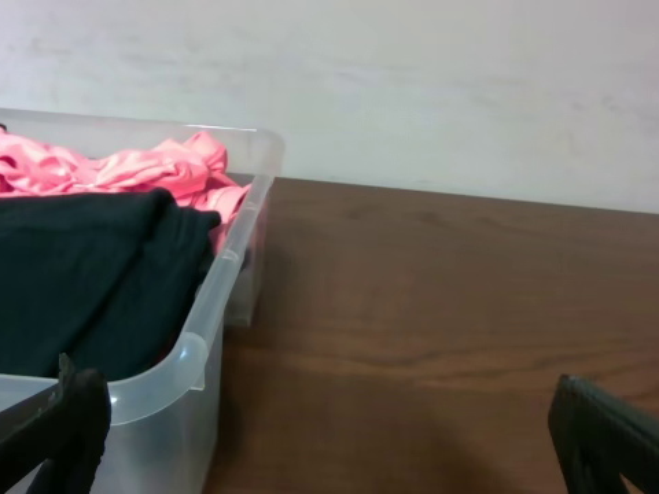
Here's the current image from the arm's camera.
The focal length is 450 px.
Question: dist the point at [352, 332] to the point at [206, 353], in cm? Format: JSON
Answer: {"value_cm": 22.2}

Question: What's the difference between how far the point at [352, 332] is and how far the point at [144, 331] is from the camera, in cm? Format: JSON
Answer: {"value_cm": 17.0}

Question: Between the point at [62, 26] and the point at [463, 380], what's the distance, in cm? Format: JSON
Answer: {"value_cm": 59.5}

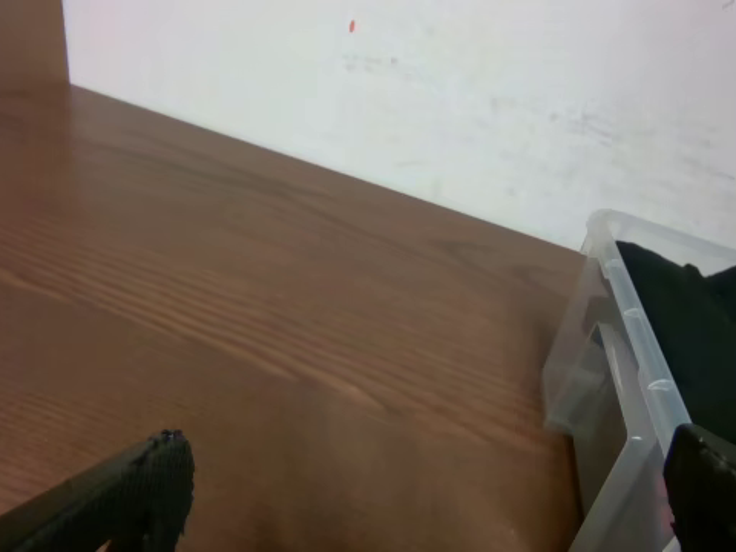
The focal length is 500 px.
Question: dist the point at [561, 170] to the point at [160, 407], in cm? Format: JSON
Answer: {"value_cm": 46.7}

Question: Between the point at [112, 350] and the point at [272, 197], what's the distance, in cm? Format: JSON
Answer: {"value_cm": 25.7}

